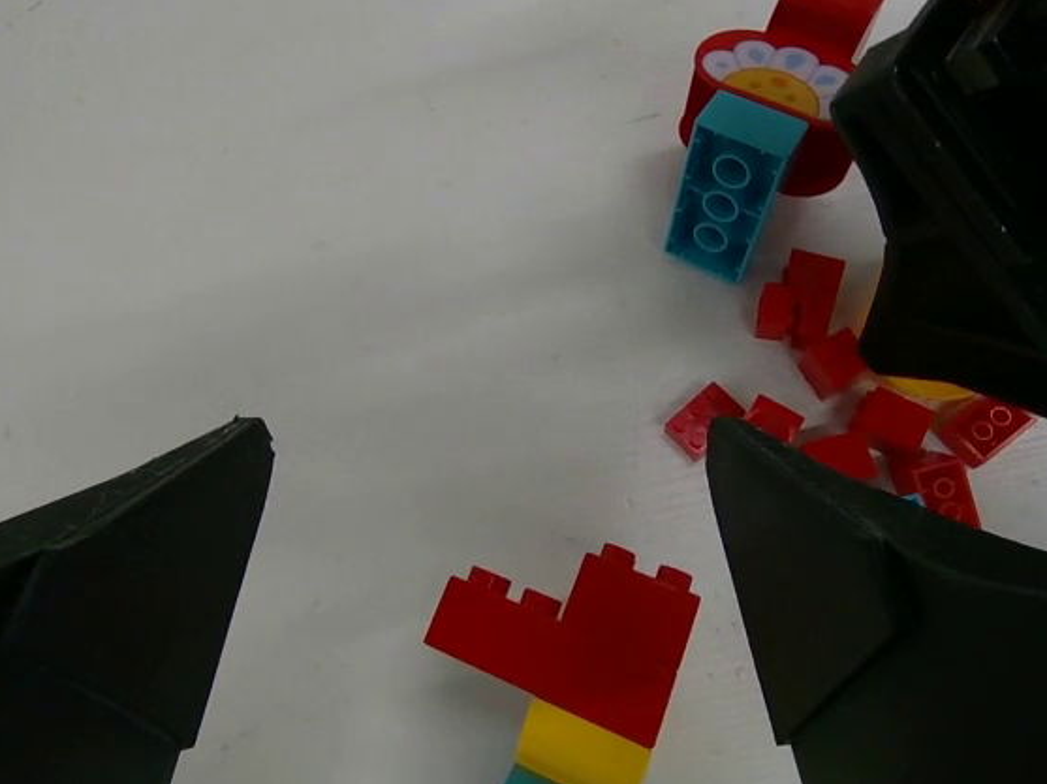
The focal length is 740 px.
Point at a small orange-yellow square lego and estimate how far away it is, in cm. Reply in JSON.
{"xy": [570, 751], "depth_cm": 18.1}
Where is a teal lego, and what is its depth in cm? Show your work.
Pixel: (745, 143)
Edges: (686, 166), (771, 203)
Size in the image = sqrt((771 - 686)^2 + (203 - 166)^2) = 93 px
Actual size ≈ 3.1 cm
Distance from the camera = focal length * actual size / size in the image = 740 * 3.1 / 93 = 24.7 cm
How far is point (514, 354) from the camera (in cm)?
28.5
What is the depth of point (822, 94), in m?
0.239
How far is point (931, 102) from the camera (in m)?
0.137
